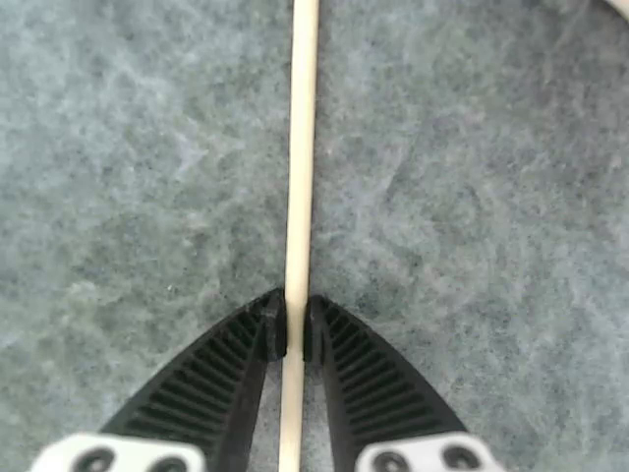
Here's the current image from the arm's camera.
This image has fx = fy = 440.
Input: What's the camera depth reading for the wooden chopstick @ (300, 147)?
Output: 10.6 cm
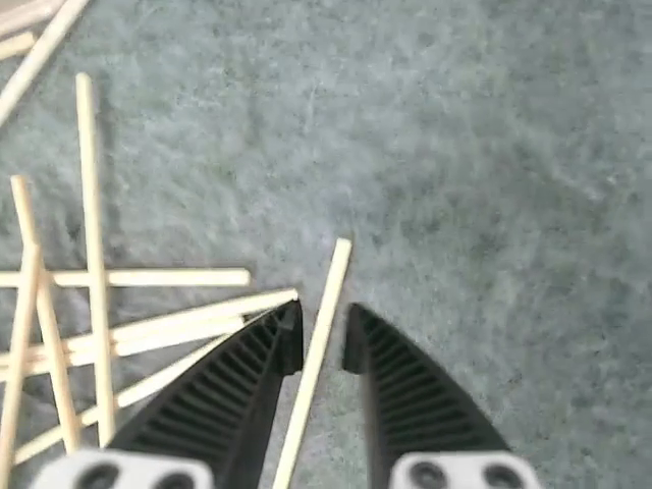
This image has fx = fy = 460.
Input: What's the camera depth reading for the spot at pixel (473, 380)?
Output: 16.9 cm
